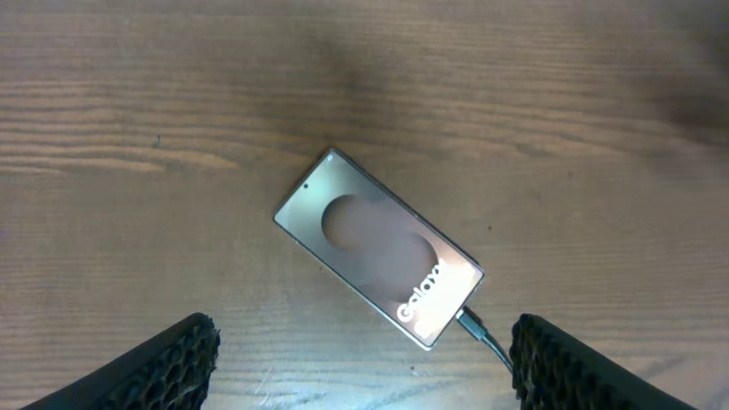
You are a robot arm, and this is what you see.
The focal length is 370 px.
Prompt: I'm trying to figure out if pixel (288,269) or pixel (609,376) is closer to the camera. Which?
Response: That's pixel (609,376).

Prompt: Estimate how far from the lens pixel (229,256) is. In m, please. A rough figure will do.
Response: About 0.29 m from the camera.

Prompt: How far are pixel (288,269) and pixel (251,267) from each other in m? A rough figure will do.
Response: About 0.03 m apart.

